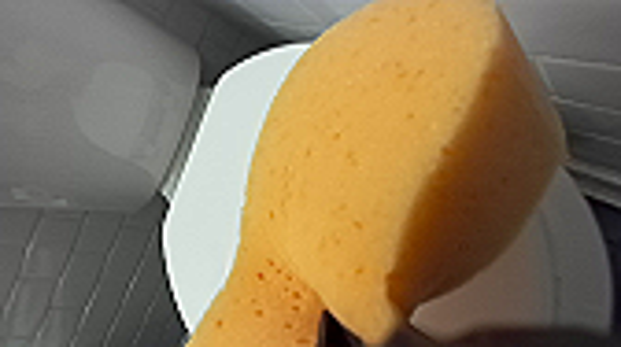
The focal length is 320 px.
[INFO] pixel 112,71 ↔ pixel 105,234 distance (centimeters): 47
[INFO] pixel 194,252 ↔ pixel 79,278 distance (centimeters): 51
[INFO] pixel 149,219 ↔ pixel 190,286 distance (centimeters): 46
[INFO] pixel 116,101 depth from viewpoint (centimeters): 44
